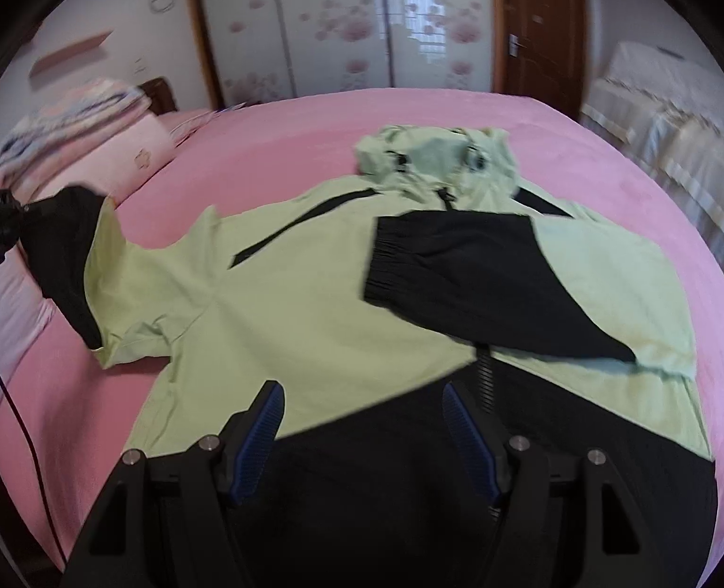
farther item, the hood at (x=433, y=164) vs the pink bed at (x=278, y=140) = pink bed
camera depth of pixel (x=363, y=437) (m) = 0.159
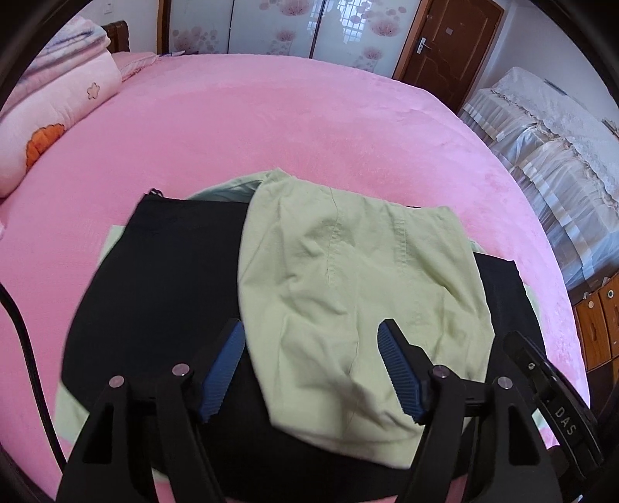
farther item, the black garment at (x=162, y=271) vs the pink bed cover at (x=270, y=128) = pink bed cover
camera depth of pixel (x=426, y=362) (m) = 0.078
